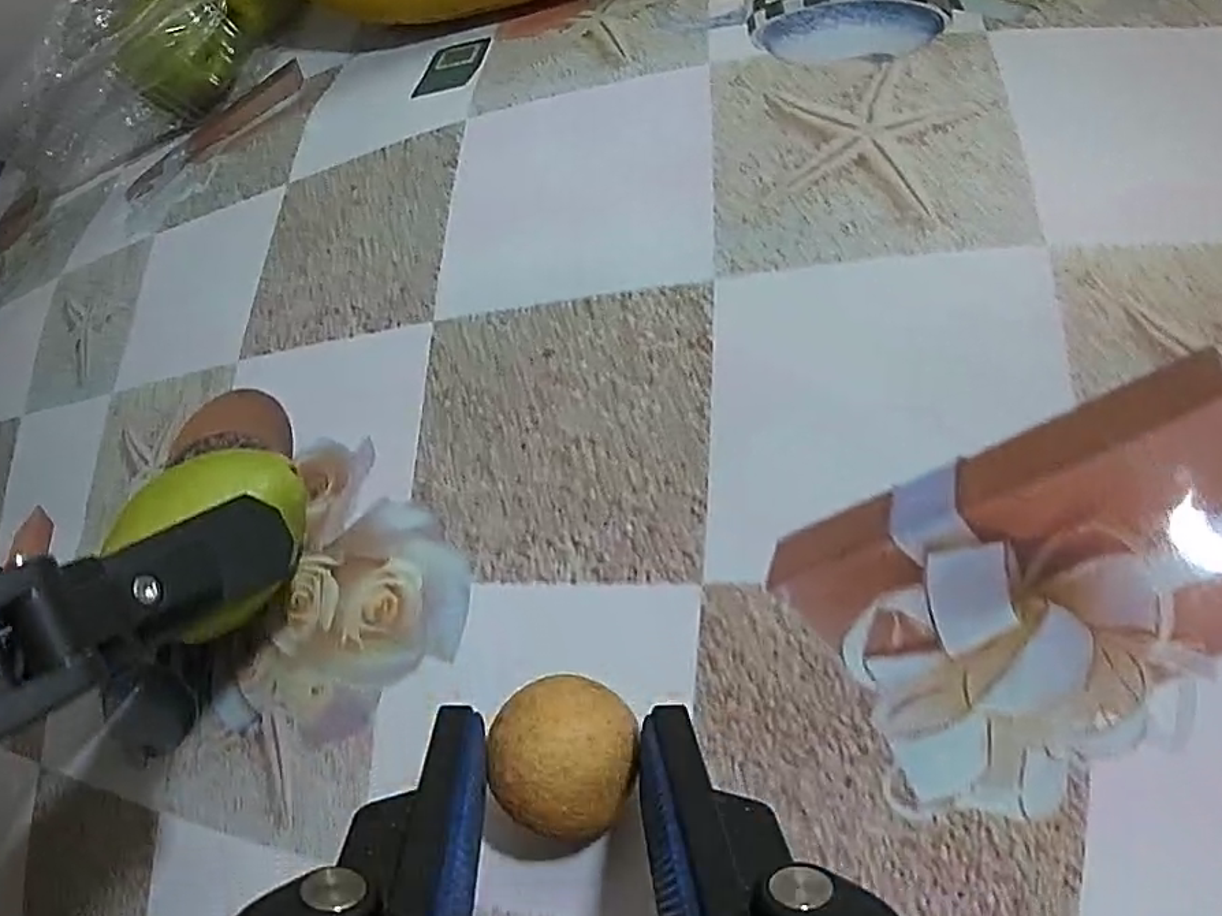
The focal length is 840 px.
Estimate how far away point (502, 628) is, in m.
0.16
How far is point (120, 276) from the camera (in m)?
0.28
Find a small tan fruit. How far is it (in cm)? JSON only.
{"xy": [559, 738], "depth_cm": 12.5}
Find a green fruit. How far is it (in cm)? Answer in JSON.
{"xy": [196, 486], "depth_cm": 17.2}
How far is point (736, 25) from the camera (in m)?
0.18
